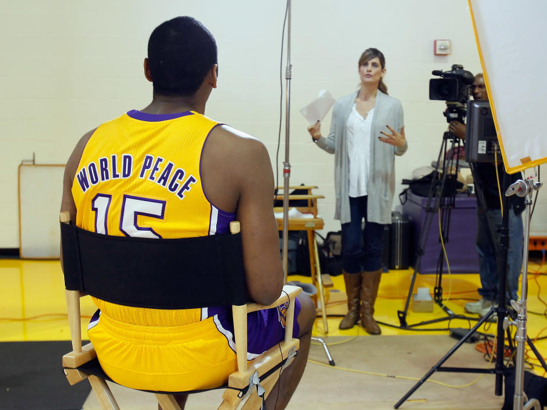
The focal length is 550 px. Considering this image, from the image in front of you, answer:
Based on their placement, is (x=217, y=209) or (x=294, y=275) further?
(x=294, y=275)

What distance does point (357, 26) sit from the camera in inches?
196

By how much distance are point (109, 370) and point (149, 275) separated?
31 centimetres

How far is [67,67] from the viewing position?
498cm

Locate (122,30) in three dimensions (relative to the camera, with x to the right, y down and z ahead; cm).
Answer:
(-136, -157, 495)

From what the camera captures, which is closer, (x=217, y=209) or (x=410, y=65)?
(x=217, y=209)

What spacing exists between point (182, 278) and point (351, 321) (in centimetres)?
222

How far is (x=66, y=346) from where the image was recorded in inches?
117

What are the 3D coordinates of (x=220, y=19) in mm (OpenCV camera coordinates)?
(-475, -1675, 4939)

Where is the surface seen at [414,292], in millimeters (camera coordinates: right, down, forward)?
(1046, 653, 4063)

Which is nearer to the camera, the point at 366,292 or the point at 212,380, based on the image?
the point at 212,380

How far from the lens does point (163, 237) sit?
4.06 feet

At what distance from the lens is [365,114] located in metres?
3.25

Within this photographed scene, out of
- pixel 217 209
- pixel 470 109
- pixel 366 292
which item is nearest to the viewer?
pixel 217 209

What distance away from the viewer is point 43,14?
4914 millimetres

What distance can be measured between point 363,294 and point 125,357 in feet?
7.10

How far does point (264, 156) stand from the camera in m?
1.27

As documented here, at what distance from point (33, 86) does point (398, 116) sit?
3.46m

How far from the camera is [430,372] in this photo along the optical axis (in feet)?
7.44

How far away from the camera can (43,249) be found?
16.7 feet

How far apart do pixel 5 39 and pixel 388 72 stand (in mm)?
3469

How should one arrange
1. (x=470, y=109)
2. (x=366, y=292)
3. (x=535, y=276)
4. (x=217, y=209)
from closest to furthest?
(x=217, y=209) < (x=470, y=109) < (x=366, y=292) < (x=535, y=276)

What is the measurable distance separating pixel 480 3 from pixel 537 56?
0.25 m
